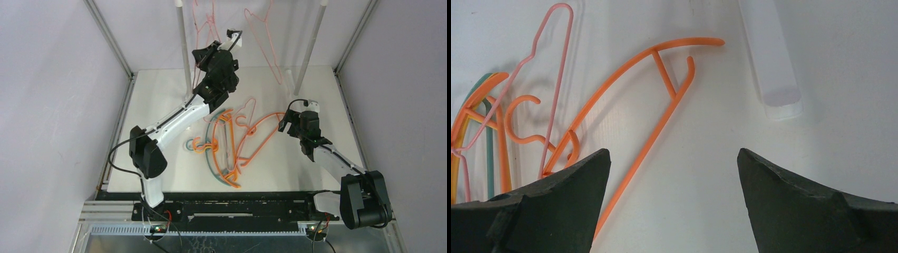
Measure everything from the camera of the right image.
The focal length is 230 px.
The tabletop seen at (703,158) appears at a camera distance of 8.9in.
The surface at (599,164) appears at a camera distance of 5.0in.
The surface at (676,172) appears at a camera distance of 9.2in.
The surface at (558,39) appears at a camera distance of 11.7in.
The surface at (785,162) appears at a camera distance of 8.0in.
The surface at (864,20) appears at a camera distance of 7.7in.
